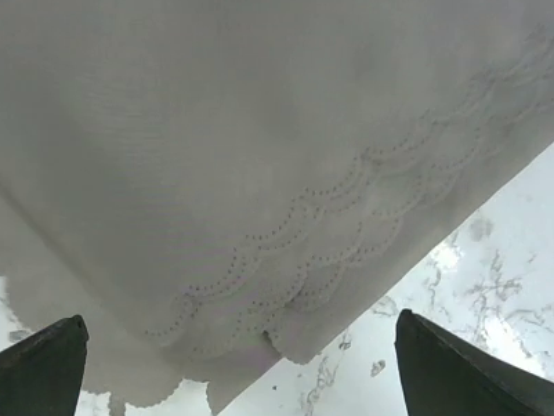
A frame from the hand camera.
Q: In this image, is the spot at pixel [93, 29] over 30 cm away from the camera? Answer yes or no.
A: No.
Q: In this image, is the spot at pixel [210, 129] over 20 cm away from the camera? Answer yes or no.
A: Yes.
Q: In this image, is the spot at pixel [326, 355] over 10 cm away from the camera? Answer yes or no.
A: Yes.
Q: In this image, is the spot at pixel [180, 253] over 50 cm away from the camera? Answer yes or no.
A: No.
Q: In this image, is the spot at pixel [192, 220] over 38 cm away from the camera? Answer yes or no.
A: No.
